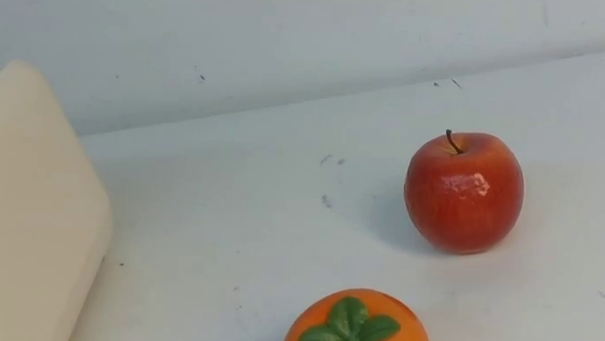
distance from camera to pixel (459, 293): 50 centimetres
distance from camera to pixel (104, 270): 64 centimetres
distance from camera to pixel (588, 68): 72 centimetres
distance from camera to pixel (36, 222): 52 centimetres
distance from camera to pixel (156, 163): 77 centimetres
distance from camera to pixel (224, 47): 80 centimetres
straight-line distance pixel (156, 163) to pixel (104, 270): 16 centimetres
